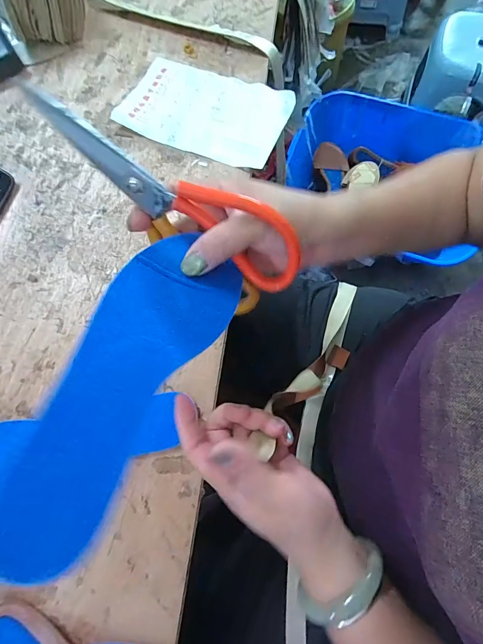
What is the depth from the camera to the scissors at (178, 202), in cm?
23.1
